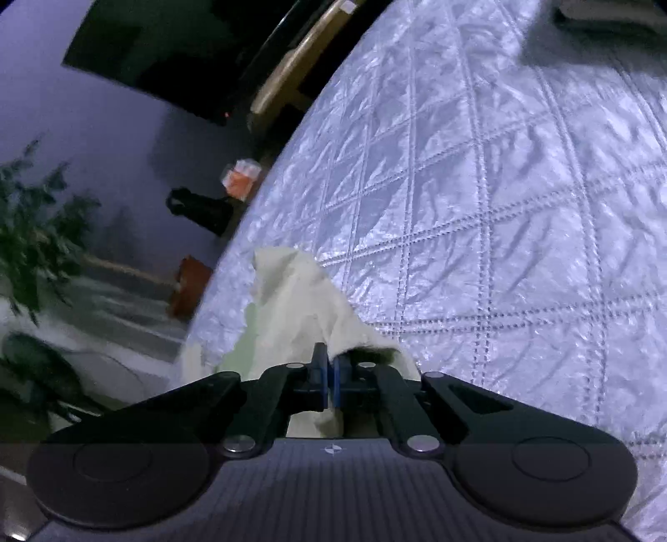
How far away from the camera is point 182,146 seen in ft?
3.57

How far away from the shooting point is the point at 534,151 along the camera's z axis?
0.386 ft

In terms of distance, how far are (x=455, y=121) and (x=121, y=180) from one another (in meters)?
1.38

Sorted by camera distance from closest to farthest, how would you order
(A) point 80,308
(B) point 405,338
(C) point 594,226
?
1. (C) point 594,226
2. (B) point 405,338
3. (A) point 80,308

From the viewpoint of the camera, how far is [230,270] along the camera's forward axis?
0.41 meters

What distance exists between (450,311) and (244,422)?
4.32 inches

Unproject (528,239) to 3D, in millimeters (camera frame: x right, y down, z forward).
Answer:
(85, -18, 115)

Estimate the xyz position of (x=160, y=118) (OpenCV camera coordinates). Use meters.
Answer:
(-0.693, -0.653, 0.986)

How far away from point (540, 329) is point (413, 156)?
0.440ft

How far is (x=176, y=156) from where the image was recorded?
1103 millimetres

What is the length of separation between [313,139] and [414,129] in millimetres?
165

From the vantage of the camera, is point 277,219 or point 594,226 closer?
point 594,226

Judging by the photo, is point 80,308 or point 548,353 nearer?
point 548,353

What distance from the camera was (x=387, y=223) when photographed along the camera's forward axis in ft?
0.63

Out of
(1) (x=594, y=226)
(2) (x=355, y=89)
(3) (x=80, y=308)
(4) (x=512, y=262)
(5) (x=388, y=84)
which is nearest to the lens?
(1) (x=594, y=226)

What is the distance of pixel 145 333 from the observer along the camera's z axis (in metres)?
1.09

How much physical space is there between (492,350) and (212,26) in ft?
3.51

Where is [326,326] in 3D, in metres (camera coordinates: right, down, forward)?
(-0.003, 0.026, 0.175)

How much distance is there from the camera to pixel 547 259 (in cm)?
10.6

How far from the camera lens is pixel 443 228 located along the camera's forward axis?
156 millimetres

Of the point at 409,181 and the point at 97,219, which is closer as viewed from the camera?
the point at 409,181

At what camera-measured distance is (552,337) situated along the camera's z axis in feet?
0.32

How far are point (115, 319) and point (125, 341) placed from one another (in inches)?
4.71
